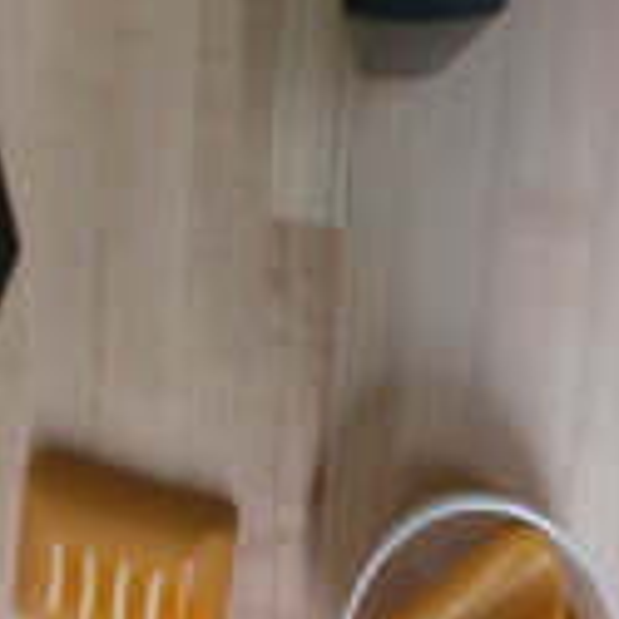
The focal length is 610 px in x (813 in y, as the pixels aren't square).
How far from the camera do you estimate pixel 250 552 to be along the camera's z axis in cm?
27.4

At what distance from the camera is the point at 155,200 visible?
0.870ft

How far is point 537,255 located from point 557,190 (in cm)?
2.0

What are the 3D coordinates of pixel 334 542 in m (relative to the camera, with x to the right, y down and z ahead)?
(0.011, 0.076, 0.268)

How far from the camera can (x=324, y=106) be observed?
0.25m

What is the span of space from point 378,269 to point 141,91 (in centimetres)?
11.6

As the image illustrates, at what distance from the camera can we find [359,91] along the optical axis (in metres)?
0.25

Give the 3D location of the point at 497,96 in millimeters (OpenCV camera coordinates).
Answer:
(75, -64, 244)

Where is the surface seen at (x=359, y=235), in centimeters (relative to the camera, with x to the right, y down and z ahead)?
(2.1, -2.3, 25.6)

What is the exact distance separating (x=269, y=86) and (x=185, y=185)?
4.8 centimetres

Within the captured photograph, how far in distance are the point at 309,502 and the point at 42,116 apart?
171 millimetres

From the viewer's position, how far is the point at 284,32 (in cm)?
25.2

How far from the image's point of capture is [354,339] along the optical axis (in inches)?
10.23

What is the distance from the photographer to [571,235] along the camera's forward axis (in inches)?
9.67

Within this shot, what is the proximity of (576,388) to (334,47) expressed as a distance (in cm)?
14.3

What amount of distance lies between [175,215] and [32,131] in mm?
69

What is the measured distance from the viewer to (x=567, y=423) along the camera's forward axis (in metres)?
0.25

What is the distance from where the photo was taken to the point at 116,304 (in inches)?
10.70
